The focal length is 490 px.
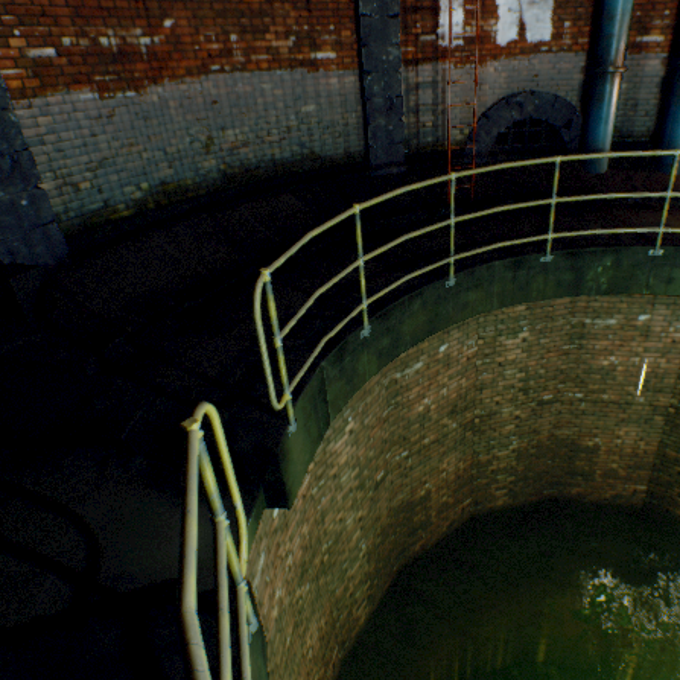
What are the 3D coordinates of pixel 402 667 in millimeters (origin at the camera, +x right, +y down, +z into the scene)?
(1233, 6007, 9612)

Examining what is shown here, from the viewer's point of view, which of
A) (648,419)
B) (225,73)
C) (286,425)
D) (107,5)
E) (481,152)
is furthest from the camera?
(481,152)

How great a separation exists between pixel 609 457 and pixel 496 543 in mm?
2735

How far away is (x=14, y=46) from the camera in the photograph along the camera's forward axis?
489 centimetres

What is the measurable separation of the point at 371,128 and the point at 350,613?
7256 mm

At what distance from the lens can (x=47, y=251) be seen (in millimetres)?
5458

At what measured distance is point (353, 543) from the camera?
6.58 m

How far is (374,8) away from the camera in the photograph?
22.6 ft

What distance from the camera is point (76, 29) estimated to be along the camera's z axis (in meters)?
5.27

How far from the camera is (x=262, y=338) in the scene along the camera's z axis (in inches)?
123

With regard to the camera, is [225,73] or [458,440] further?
[458,440]

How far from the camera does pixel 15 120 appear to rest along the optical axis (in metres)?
4.90

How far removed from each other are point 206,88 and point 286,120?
129 cm

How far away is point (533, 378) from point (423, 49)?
5651 millimetres

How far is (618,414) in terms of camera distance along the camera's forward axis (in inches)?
299

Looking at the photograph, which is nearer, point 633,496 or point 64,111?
point 64,111

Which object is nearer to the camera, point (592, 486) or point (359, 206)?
point (359, 206)

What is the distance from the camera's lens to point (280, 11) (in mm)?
6605

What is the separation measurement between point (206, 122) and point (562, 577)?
418 inches

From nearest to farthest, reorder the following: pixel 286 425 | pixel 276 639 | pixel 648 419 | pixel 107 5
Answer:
pixel 286 425 < pixel 276 639 < pixel 107 5 < pixel 648 419

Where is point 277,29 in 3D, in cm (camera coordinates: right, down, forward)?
(-87, -445, 669)

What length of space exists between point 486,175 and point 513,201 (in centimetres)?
100

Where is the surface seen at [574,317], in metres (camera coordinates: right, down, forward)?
(3.49, -0.35, 6.87)
